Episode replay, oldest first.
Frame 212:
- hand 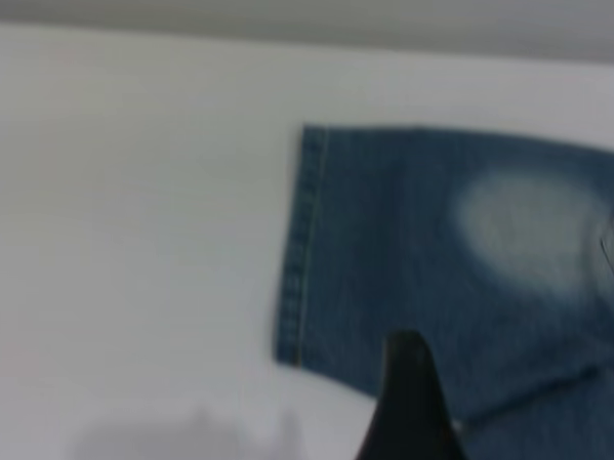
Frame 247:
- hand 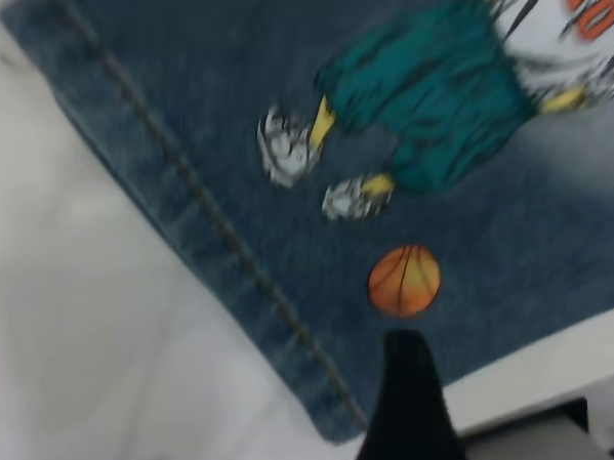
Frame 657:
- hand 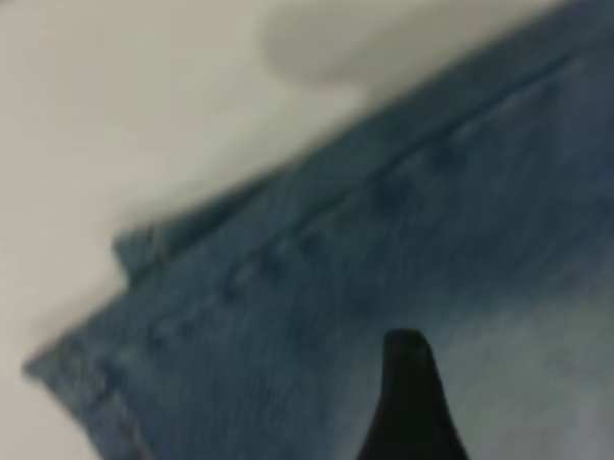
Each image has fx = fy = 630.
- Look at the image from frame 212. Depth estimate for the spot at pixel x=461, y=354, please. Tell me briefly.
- Around 0.420 m.
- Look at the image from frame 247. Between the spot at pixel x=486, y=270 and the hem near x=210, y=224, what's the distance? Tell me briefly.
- About 0.106 m.
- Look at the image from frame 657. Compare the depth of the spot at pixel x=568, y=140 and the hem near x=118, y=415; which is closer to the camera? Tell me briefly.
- The spot at pixel x=568, y=140 is closer to the camera.
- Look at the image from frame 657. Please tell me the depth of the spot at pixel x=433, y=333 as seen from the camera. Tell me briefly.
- The depth is 0.220 m.
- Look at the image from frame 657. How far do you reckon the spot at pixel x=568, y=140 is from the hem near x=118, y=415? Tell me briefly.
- approx 0.187 m
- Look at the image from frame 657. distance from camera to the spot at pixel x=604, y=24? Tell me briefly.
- 0.199 m from the camera.
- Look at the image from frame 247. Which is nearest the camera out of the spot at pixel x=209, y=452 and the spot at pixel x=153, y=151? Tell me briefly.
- Going with the spot at pixel x=153, y=151.
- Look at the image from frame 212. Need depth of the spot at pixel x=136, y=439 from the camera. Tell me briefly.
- That's 0.377 m.
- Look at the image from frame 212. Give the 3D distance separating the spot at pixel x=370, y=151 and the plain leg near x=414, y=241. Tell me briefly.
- They're about 0.081 m apart.
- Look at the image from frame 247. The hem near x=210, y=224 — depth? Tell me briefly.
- About 0.207 m.
